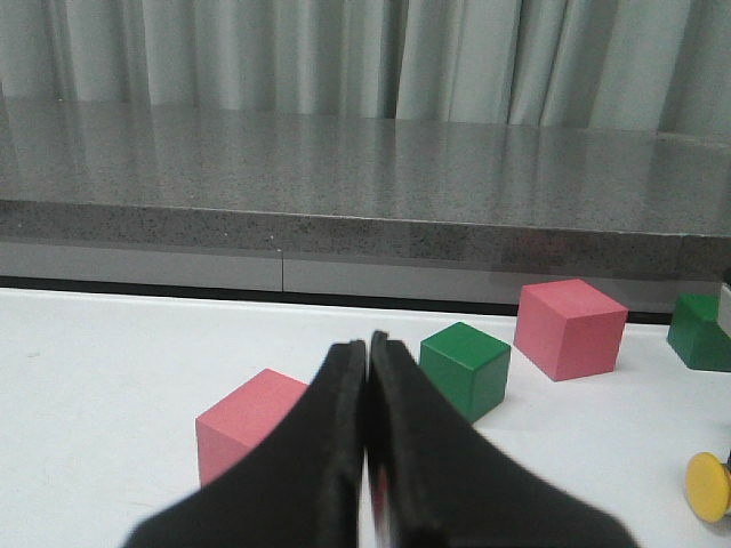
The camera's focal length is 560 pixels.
I want to know how far the yellow cap @ (708,484) is from the camera. Report lengths in centimetres. Answer in a sentence.
It's roughly 33.1 centimeters from the lens.
Tell me the distance between the camera and point (332,395). Report lengths in centimetres. Tell me briefly.
Estimated at 9.5 centimeters.
I'd like the distance from the camera to the green cube @ (464,368). Report lengths in centimetres. Tell me briefly.
39.0 centimeters, roughly.
Could you estimate how far point (169,393) is from the camera? Report lengths in centimetres. Answer in a sentence.
It's roughly 42.8 centimeters from the lens.
Checking: how far is the pink cube @ (257,427) from the yellow cap @ (708,484)? Report lengths in centimetres. Tell me briefly.
Estimated: 26.4 centimeters.
From this vantage point, how far off is point (706,232)? Report lengths in centimetres. Tell me briefly.
Somewhere near 52.7 centimeters.
